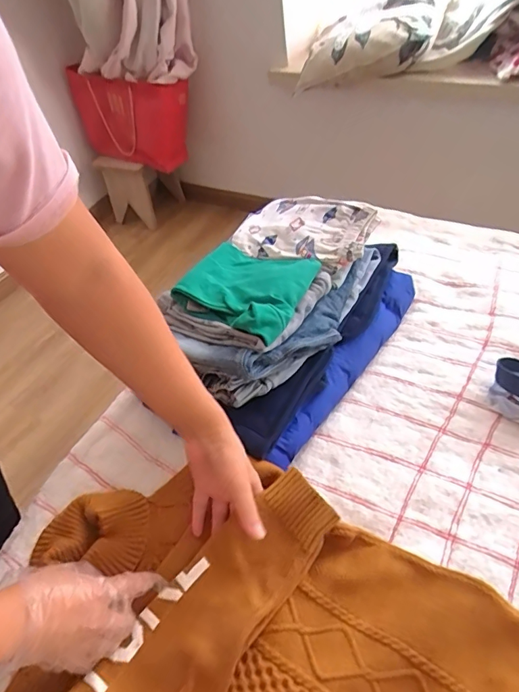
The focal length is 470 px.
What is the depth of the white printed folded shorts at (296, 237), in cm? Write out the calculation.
Endpoints: (243, 221), (367, 240)
Real size ≈ 18.3 cm
Size in the image = √((367 − 243)² + (240 − 221)²) = 125 px
Distance = focal length × real size ÷ size in the image = 470 × 18.3 ÷ 125 = 68.8 cm
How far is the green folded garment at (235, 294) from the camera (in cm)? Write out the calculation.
Endpoints: (187, 271), (293, 315)
Real size ≈ 14.4 cm
Size in the image = √((293 − 187)² + (315 − 271)²) = 115 px
Distance = focal length × real size ÷ size in the image = 470 × 14.4 ÷ 115 = 58.9 cm
